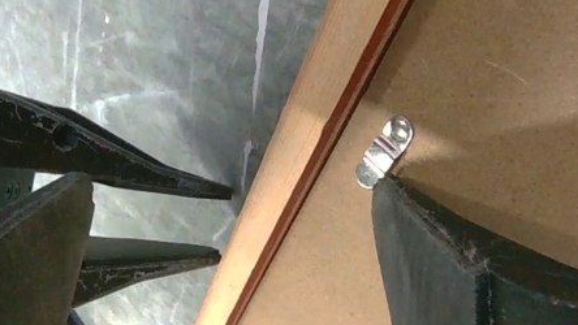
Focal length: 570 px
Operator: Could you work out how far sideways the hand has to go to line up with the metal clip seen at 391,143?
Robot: Right by 1.6 inches
